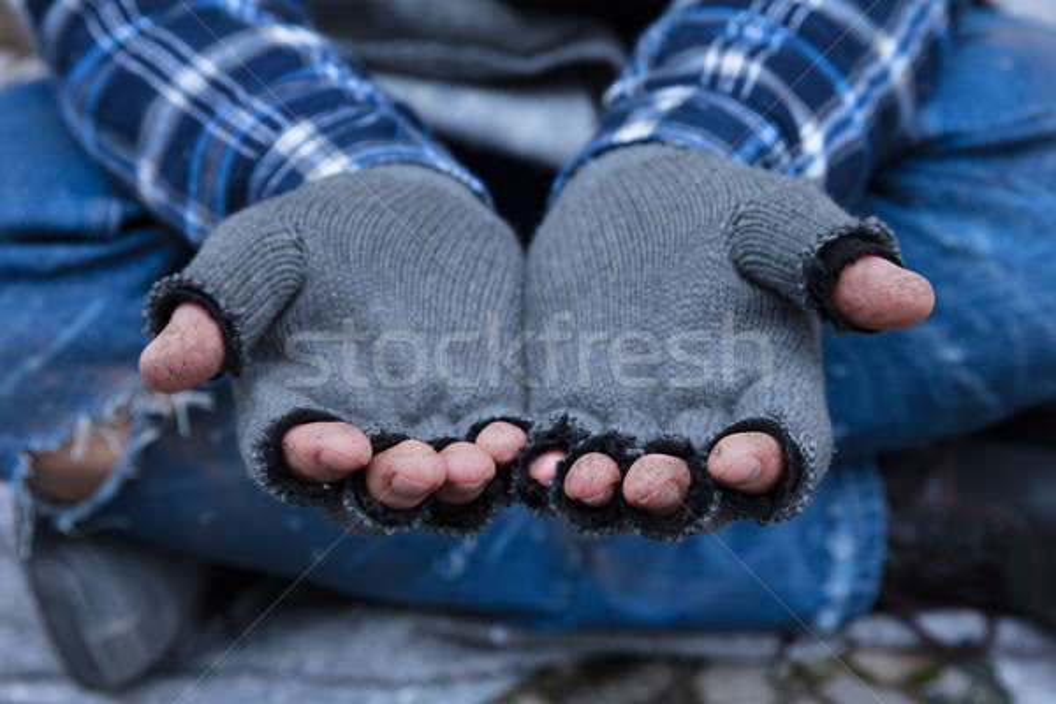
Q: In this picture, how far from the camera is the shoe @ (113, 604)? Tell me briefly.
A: The shoe @ (113, 604) lies at roughly 661 millimetres from the camera.
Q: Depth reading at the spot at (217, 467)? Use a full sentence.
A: The spot at (217, 467) has a depth from the camera of 640 millimetres.
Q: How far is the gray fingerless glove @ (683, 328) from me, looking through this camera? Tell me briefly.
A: The depth at the gray fingerless glove @ (683, 328) is 476 millimetres.
